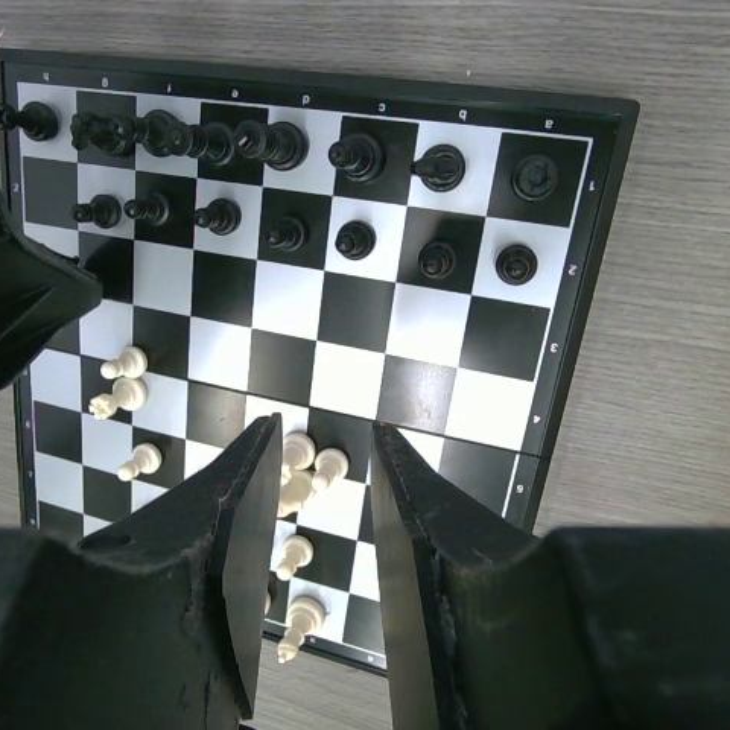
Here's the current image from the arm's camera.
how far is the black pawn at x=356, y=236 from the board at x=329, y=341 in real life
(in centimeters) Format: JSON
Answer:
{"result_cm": 4.9}
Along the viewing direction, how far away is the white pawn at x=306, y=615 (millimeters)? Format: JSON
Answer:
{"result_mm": 302}
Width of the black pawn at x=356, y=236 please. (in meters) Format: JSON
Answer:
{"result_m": 0.016}
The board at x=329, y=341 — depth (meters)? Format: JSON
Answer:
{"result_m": 0.266}
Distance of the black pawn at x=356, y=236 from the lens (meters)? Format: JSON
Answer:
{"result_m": 0.243}
